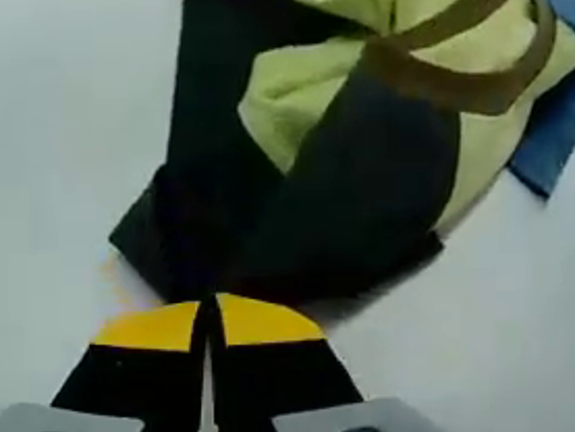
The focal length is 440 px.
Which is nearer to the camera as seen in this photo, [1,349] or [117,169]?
[1,349]

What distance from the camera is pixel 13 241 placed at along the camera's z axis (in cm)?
16.3

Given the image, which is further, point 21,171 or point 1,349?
point 21,171

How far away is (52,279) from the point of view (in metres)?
0.161

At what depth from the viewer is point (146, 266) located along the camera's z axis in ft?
0.555

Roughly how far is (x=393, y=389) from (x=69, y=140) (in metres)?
0.182

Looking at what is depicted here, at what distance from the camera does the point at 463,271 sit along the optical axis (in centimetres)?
19.4

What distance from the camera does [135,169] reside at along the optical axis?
0.620 ft

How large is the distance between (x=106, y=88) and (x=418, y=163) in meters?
0.156

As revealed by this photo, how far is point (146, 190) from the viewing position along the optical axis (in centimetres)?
18.4

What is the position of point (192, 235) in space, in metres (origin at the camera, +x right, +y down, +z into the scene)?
(-0.037, 0.008, 0.170)

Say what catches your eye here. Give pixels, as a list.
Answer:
- garment [362, 115]

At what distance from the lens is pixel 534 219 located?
0.698ft

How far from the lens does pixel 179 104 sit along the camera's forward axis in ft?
0.674

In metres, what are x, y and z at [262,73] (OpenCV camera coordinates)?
(-0.011, -0.069, 0.206)

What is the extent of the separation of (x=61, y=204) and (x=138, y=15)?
130 millimetres

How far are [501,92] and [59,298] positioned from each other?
219mm
